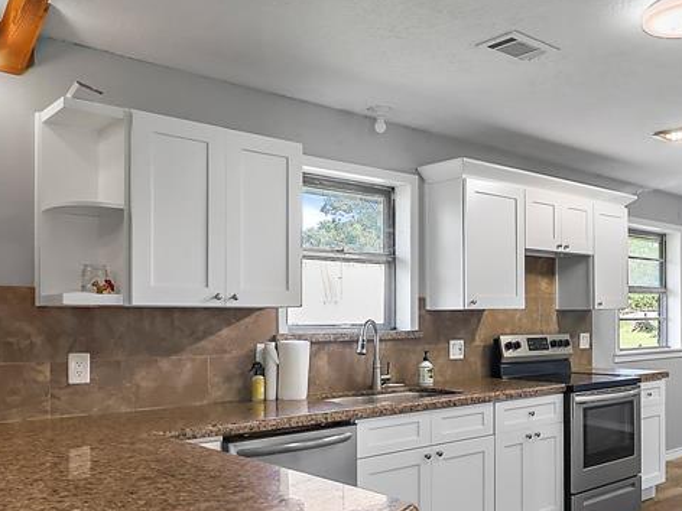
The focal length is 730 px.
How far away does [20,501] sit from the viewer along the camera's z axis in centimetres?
154

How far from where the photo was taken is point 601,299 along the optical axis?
4.95 meters

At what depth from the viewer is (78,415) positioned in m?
3.03

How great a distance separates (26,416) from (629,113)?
10.8 feet

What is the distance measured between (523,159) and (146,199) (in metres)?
2.90

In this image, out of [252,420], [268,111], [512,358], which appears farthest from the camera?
[512,358]

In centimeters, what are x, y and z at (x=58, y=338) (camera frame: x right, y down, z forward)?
(-110, 34, 305)

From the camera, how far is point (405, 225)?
14.0ft

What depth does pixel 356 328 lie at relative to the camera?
13.1 feet

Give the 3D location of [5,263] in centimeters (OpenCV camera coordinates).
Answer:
(-125, 4, 299)

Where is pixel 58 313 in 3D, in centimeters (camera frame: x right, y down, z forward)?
(-110, 24, 307)

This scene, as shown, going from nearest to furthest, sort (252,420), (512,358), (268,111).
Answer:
(252,420) → (268,111) → (512,358)

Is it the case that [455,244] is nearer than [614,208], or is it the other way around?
[455,244]

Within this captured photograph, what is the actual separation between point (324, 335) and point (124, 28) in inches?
65.7

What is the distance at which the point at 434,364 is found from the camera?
4238mm

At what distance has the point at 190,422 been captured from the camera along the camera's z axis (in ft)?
9.18

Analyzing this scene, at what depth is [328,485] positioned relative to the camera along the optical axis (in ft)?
5.19

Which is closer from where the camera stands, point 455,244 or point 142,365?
point 142,365

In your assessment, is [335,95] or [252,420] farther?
[335,95]

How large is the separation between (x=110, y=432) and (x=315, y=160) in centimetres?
183

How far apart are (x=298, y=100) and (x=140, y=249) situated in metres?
1.33

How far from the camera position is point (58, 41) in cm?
320

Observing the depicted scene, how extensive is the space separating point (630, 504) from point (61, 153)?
3689 mm
